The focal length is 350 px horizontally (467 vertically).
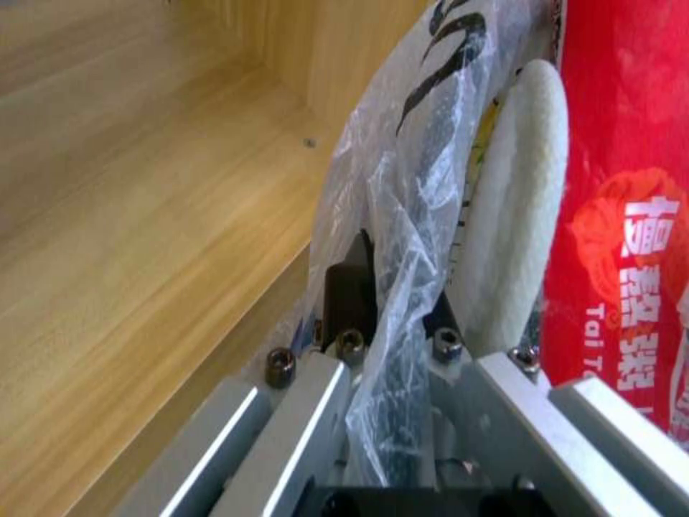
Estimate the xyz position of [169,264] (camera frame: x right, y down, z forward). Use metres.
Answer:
(-0.150, 0.002, 0.302)

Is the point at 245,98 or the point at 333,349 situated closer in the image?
the point at 333,349

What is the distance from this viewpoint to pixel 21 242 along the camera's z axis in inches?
11.04

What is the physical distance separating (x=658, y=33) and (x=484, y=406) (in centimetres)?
10.1

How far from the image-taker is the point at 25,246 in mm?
279

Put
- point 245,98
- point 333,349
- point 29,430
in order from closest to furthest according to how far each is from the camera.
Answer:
1. point 333,349
2. point 29,430
3. point 245,98

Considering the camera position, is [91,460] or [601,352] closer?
[601,352]

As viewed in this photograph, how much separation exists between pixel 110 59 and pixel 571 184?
1.517ft

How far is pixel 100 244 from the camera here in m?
0.30

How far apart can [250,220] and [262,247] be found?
0.03 m

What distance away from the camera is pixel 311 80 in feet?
1.34

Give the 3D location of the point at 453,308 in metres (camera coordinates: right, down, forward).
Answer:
(0.035, 0.011, 0.112)

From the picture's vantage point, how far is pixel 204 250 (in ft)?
1.04

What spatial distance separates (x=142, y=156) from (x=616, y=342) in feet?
1.25

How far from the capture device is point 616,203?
0.12 meters

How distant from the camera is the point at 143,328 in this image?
274mm

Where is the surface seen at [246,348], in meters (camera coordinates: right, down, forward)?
(-0.084, 0.057, 0.304)

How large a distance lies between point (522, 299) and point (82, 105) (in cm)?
42.7

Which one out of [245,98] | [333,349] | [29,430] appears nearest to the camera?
[333,349]

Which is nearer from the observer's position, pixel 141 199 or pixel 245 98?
pixel 141 199

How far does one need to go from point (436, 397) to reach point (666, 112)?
0.10 m

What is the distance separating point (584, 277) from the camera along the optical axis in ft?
0.40

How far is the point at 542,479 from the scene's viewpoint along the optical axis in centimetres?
6.8
